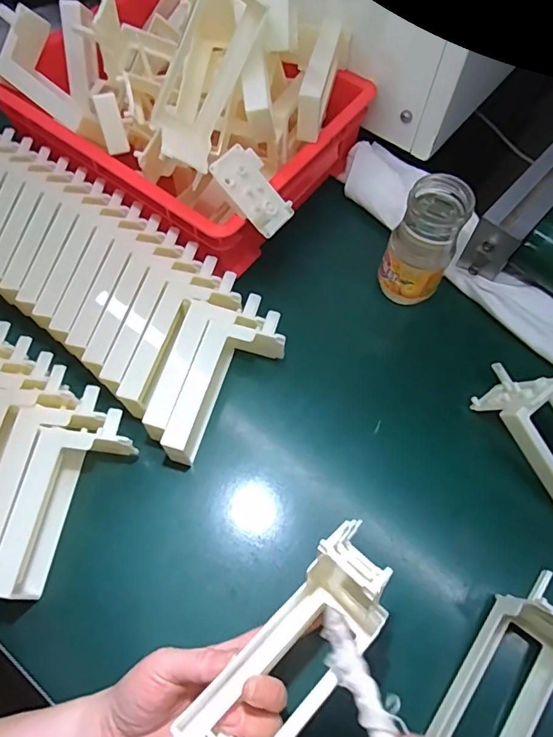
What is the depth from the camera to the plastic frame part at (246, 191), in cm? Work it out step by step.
Opposite edges: (224, 153), (282, 226)
Real span across the line of sight ~ 8.3 cm
Span in the image = sqrt((282 - 224)**2 + (226 - 153)**2) = 93 px
Focal length ~ 480 px
Depth = focal length * real span / span in the image = 480 * 8.3 / 93 = 42.8 cm
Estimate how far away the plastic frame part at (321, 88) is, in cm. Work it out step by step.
Opposite edges: (340, 21), (300, 141)
Real span across the line of sight ~ 12.6 cm
Span in the image = sqrt((340 - 300)**2 + (141 - 21)**2) = 126 px
Depth = focal length * real span / span in the image = 480 * 12.6 / 126 = 48.0 cm
